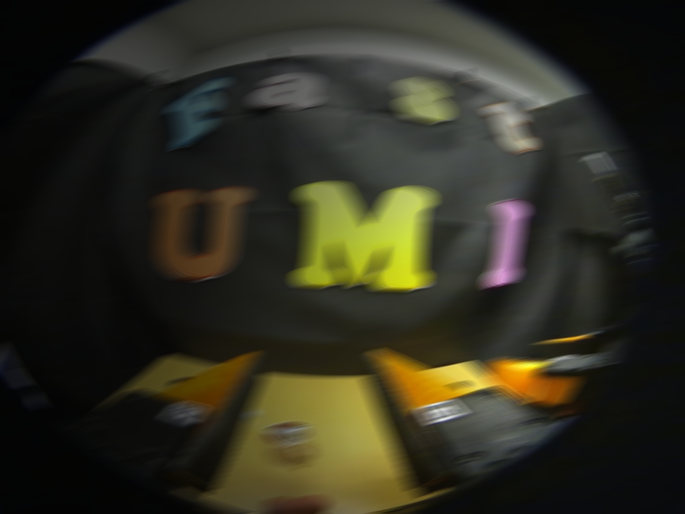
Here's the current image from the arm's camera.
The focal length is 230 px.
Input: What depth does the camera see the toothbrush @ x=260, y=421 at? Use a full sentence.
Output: The distance from the camera to the toothbrush @ x=260, y=421 comes out to 14.1 in.
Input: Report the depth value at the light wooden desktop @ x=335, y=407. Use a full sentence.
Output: The camera is separated from the light wooden desktop @ x=335, y=407 by 17.8 in.
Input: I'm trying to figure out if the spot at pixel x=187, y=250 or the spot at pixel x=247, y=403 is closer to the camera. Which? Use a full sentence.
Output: Checking the spot at pixel x=187, y=250 against the spot at pixel x=247, y=403, the one with less depth is the spot at pixel x=247, y=403.
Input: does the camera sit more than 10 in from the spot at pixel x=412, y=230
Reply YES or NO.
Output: YES
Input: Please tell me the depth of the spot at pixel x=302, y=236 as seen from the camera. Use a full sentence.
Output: From where the picture was taken, the spot at pixel x=302, y=236 is about 22.6 in away.
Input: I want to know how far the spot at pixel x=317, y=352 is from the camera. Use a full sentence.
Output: In this image, the depth of the spot at pixel x=317, y=352 is roughly 22.2 in.
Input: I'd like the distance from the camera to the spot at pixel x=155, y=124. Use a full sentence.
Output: The range from the camera to the spot at pixel x=155, y=124 is 18.2 in.
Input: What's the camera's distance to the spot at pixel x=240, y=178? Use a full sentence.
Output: The depth of the spot at pixel x=240, y=178 is 22.0 in.
